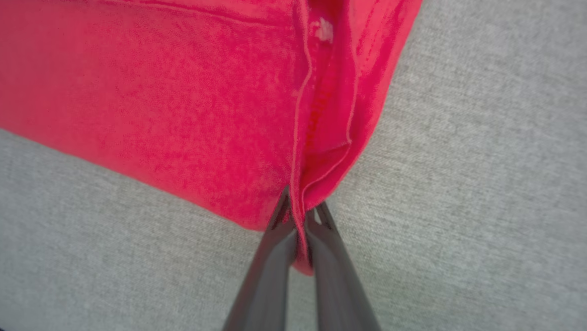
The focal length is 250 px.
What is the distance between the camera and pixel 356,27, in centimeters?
9.6
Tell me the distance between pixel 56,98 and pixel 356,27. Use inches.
5.5
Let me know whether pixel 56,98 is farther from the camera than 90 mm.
Yep
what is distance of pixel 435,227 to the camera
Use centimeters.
10.1
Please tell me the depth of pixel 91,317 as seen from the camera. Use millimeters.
124
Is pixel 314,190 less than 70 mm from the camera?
Nope
